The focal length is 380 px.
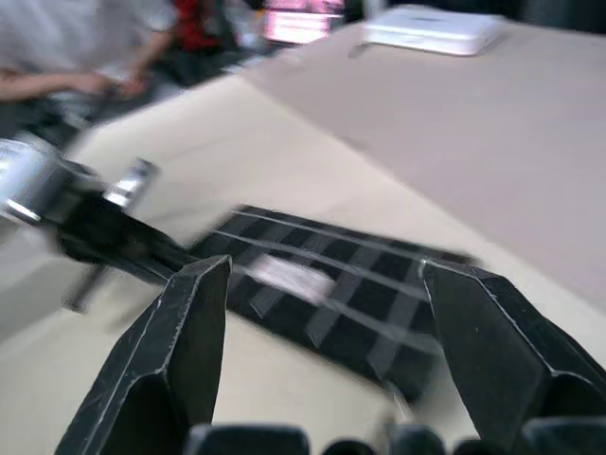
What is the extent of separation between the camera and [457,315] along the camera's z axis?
0.278 feet

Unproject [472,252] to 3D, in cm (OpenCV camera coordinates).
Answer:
(12.7, 1.9, 27.1)

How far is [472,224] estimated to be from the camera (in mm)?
291

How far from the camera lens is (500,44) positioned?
54.1 centimetres

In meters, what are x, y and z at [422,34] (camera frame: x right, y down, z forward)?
(0.195, -0.303, 0.583)

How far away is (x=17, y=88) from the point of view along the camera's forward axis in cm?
95.5

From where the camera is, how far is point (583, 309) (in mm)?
225

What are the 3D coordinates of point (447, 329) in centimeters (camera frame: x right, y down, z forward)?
(3.6, 2.5, 8.9)

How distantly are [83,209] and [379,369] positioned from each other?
0.683ft

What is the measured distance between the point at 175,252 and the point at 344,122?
27.8 cm

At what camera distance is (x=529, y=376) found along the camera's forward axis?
0.062m

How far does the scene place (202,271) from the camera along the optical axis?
82mm

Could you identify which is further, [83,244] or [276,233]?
[276,233]

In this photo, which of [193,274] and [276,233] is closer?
[193,274]

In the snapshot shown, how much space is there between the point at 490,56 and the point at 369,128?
9.39 inches

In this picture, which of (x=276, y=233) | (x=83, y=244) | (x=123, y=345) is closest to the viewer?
(x=123, y=345)

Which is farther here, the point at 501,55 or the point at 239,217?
the point at 501,55

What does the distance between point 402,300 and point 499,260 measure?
0.082 m

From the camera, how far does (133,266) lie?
260mm

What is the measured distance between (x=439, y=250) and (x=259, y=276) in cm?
13.5

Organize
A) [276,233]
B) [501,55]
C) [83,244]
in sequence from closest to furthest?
1. [83,244]
2. [276,233]
3. [501,55]

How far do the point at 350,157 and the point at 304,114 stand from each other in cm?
14.0

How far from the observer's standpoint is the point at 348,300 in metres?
0.248
